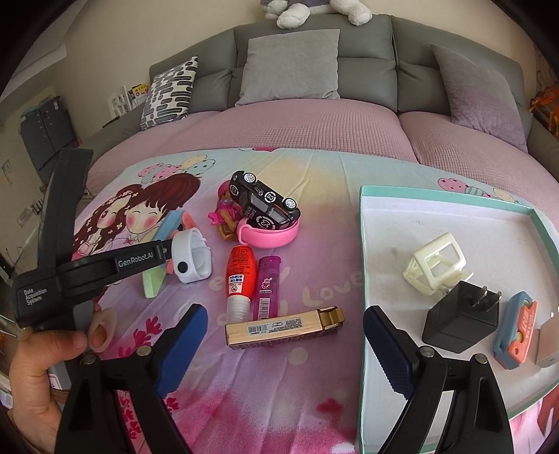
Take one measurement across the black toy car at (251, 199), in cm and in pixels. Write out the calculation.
Actual size ≈ 6.9 cm
Edge pixels: (229, 185), (292, 225)
Size in pixels = √((292 − 229)² + (225 − 185)²) = 75 px
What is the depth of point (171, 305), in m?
0.180
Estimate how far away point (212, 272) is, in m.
0.203
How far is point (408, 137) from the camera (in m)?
0.465
